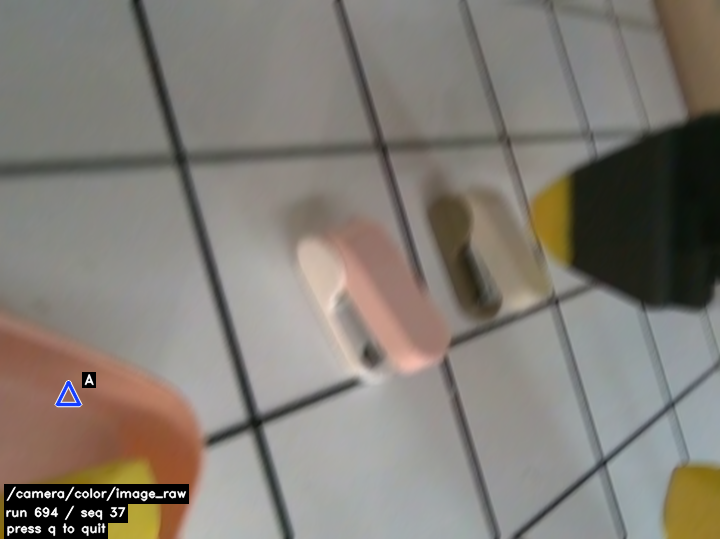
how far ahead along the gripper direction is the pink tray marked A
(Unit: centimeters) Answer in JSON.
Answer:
{"value_cm": 6.5}
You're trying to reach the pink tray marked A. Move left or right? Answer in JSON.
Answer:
{"value": "left"}
